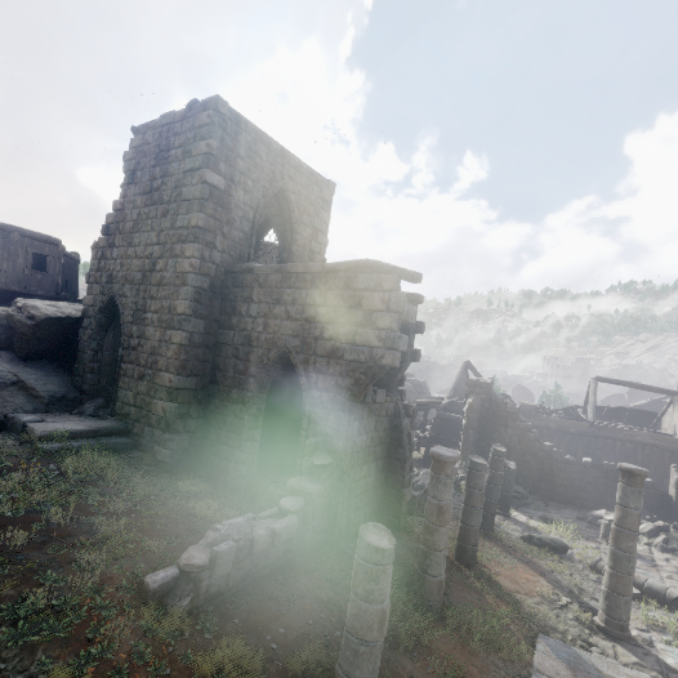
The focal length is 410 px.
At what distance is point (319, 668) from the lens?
5.90m

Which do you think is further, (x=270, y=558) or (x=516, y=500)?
(x=516, y=500)

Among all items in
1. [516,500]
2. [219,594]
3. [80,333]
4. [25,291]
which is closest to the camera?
[219,594]

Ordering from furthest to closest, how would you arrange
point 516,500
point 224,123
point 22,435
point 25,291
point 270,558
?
point 25,291 > point 516,500 > point 224,123 > point 22,435 > point 270,558

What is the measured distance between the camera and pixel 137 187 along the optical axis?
13594mm

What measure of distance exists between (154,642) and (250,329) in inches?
299

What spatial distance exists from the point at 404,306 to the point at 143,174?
32.7 feet

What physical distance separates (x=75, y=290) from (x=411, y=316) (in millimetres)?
24174

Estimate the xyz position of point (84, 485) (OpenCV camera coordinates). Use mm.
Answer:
(-5600, 3219, 8845)

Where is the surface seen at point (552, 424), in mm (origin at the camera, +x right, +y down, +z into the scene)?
(13923, 5631, 26992)

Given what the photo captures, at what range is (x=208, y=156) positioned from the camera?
11718 mm

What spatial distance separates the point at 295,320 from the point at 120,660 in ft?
24.6

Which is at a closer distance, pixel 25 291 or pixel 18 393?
pixel 18 393

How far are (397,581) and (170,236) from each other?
10840 mm

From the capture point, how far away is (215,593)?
6436mm

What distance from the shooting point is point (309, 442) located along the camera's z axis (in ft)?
31.2

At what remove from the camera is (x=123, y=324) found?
13.1 metres

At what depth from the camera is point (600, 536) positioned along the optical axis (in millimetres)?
15879

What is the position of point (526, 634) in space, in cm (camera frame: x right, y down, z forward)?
(400, 632, 862)

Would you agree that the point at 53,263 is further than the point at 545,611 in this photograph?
Yes

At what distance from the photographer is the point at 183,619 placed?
232 inches

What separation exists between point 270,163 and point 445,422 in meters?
22.7

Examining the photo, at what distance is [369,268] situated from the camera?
31.7 ft
